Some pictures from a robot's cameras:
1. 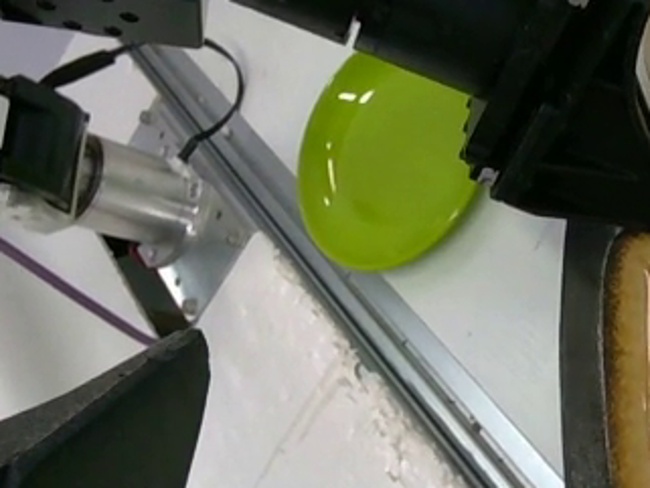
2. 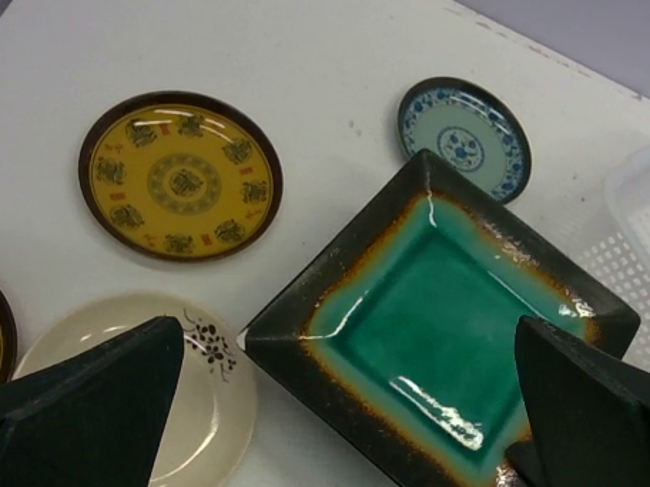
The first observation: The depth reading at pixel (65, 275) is 742 millimetres.
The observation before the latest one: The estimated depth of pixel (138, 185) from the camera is 573 millimetres.
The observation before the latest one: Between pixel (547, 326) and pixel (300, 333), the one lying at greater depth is pixel (300, 333).
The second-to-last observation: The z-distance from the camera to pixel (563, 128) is 278 millimetres.
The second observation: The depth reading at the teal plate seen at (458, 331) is 363 millimetres.
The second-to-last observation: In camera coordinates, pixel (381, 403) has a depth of 443 millimetres.
